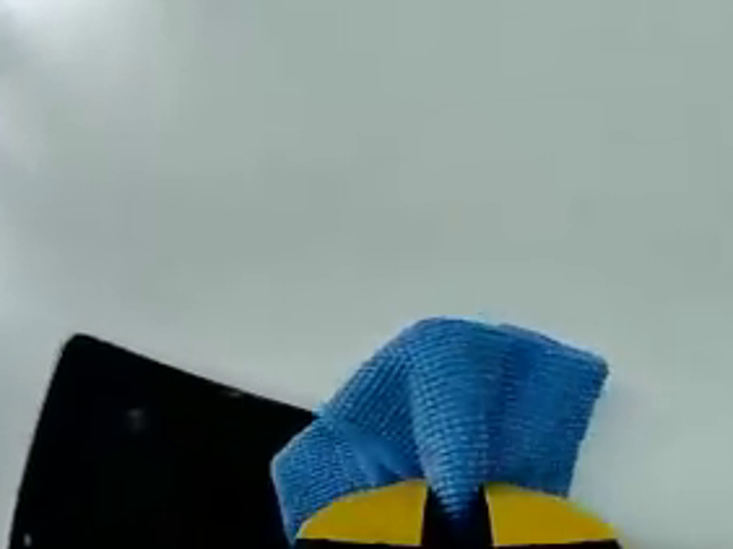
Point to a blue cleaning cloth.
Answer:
(448, 412)

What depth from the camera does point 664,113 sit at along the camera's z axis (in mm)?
192

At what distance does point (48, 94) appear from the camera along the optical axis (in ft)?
1.243

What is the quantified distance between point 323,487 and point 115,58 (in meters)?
0.362

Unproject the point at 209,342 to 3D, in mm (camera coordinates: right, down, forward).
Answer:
(-65, 28, 219)

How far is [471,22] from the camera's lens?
248 mm

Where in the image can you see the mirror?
[149, 480]

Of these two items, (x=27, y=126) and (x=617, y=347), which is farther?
(x=27, y=126)

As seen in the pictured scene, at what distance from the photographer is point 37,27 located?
475mm

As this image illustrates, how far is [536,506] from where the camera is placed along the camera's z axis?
9.5 cm

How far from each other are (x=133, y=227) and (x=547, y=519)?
9.60 inches

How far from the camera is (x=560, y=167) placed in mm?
198

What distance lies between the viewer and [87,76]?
0.363 m

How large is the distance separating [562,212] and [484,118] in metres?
0.057

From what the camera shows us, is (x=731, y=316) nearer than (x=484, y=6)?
Yes

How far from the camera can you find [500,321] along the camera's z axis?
0.182 meters

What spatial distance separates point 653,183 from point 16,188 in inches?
15.53

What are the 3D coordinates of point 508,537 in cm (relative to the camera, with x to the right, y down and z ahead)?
(2.3, 4.6, 8.5)

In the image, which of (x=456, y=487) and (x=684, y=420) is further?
(x=684, y=420)
